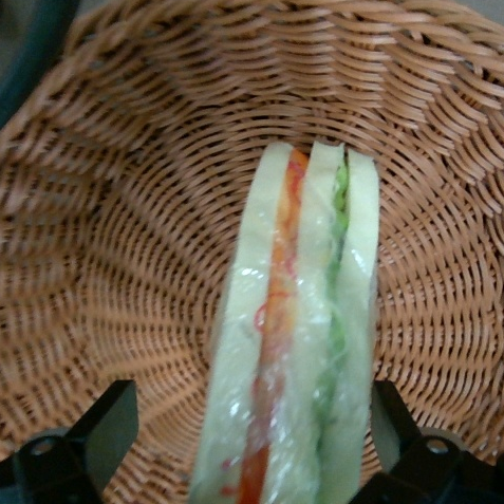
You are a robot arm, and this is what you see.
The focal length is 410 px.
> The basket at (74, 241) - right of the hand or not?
No.
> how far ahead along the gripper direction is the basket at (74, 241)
Approx. 0.05 metres.
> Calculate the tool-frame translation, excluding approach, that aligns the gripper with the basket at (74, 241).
Left by 0.10 metres and up by 0.05 metres.
